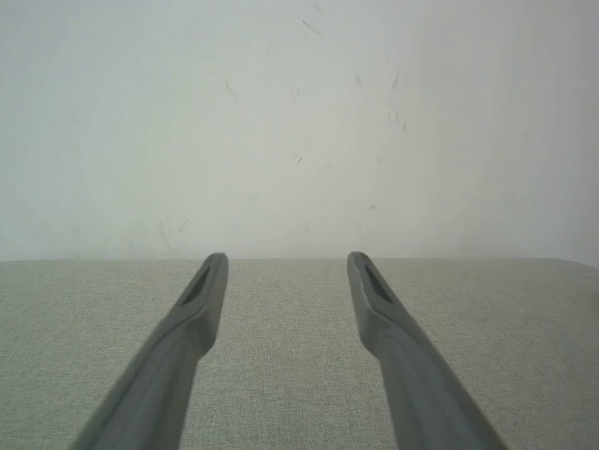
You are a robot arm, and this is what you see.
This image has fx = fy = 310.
Prompt: What's the extra depth of the spot at (583, 247) beyond the spot at (95, 254)? Tell me briefly.
Response: I'd say 0.180m.

Prompt: Determine the distance from the spot at (95, 254) to the spot at (373, 380). Tell me briefly.
Response: I get 0.538m.

Prompt: Say the depth of the spot at (482, 237). Tell me briefly.
Response: Looks like 0.681m.

Prompt: When you look at this photo, can you tell me which of the two, the spot at (284, 212) or the spot at (437, 252), is positioned farther away from the camera that took it? Tell me briefly.
Response: Farther: the spot at (437, 252)

